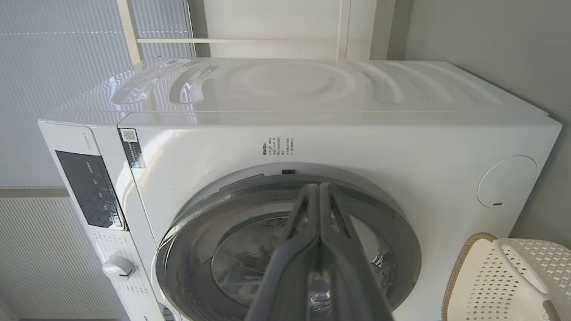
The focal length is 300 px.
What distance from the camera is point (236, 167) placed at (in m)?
0.446

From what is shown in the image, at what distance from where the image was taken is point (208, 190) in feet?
1.459

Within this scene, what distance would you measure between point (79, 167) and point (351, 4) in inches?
38.11

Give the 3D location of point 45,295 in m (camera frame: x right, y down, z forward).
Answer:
(-1.380, 0.780, 1.810)

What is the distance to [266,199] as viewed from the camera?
0.413 m

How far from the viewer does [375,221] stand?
44.4cm

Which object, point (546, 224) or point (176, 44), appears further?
point (176, 44)

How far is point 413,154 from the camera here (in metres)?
0.434

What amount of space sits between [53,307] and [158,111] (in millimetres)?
2076

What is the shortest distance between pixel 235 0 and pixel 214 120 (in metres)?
0.792

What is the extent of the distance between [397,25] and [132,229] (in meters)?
0.982

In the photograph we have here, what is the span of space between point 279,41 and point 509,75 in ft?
2.516

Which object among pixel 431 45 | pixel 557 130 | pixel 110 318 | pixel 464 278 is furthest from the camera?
pixel 110 318

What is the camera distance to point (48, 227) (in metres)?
1.542

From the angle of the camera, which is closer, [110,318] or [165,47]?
[165,47]

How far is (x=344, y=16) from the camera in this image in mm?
1012

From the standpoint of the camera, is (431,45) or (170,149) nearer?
(170,149)

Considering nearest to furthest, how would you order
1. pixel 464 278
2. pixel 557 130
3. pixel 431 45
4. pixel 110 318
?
pixel 557 130, pixel 464 278, pixel 431 45, pixel 110 318

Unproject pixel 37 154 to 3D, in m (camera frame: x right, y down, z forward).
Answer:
(-1.066, -0.029, 1.331)

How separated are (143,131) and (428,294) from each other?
61.3 cm

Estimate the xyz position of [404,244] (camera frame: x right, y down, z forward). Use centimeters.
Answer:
(19.8, 13.9, 48.9)

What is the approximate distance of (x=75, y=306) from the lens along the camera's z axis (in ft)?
6.085

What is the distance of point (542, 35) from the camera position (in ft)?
1.467
